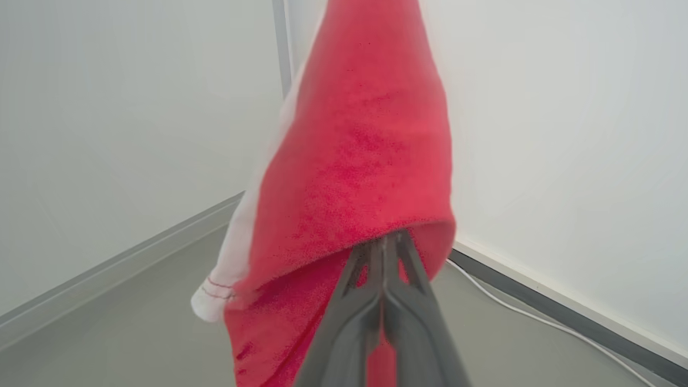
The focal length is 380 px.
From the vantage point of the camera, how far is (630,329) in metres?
0.605

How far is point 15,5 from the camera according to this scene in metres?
0.513

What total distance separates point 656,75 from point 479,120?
0.264m

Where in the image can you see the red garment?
[362,126]

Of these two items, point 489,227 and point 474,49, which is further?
point 489,227

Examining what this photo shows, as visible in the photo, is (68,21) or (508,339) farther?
(508,339)

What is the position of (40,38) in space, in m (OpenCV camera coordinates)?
(-0.416, -0.213, 0.545)

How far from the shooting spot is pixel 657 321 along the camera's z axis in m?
0.571

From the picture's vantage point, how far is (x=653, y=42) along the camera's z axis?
432 mm

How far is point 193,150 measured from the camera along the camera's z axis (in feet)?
2.518

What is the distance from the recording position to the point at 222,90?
2.491ft

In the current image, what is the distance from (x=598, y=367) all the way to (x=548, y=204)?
30.4 centimetres

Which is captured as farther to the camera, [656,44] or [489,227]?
[489,227]

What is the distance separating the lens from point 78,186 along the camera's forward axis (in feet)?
2.144

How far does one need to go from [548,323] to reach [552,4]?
1.840ft

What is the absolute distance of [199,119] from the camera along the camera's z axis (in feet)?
2.461

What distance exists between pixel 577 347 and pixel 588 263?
0.553 ft

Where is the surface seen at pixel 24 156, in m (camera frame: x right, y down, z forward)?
(-0.470, -0.055, 0.586)
